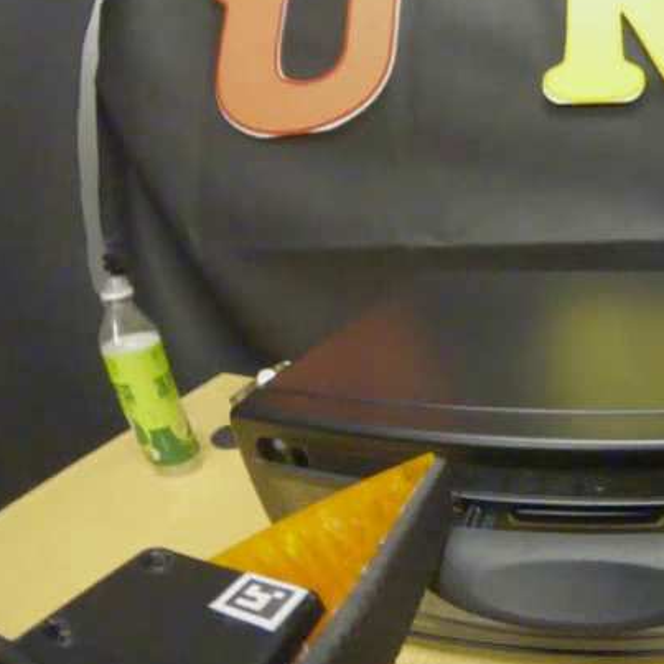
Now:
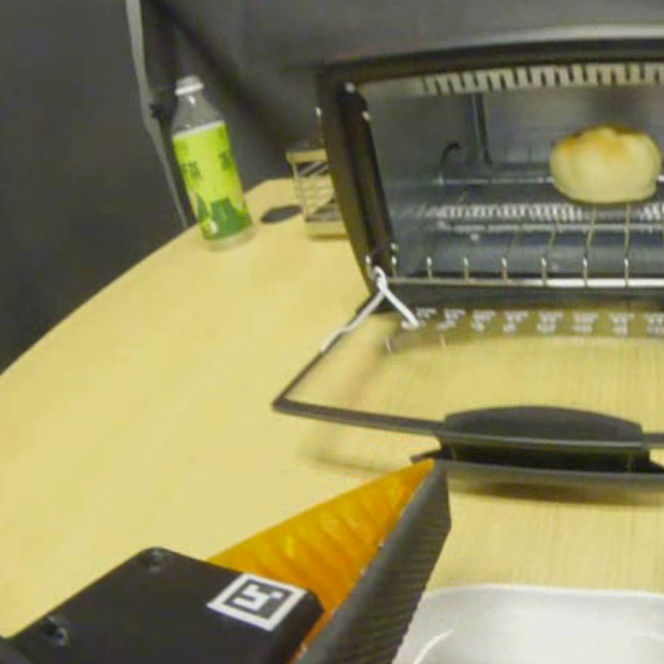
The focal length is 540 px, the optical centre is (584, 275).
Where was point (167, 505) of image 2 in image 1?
out of view
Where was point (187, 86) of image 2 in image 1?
[115, 287]
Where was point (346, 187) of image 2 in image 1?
hidden
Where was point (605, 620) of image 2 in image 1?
out of view
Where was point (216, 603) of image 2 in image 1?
on the gripper
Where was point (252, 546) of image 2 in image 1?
on the gripper
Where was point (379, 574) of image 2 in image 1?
on the gripper
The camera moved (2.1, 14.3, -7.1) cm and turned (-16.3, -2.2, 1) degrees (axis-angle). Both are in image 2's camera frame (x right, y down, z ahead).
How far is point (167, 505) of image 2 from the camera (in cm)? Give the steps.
In image 1: out of view, so can't triangulate
Estimated depth ≈ 19.2 cm
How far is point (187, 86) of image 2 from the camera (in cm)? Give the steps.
In image 1: (115, 287)
Lens distortion: too large to triangulate
Estimated depth ≈ 38.4 cm
